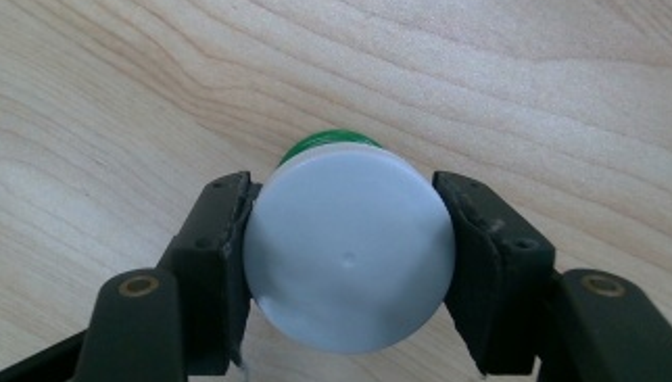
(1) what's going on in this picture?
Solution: two black gripper fingers are on either side of something with a round white top and a bit of green showing behind it, above a pale wood-look surface.
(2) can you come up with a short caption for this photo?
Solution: a black gripper holds a round white-topped item over a wooden surface.
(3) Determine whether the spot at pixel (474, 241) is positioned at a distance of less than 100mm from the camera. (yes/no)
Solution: Yes.
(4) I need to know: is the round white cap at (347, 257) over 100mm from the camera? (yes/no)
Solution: No.
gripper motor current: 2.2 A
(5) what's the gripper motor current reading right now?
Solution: it's 2.2 A
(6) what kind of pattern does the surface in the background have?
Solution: it has wavy wood grain lines running across it.
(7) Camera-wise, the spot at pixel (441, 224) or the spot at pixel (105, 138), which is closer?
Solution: The spot at pixel (441, 224).
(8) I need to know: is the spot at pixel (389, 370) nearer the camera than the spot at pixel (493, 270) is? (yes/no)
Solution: No.
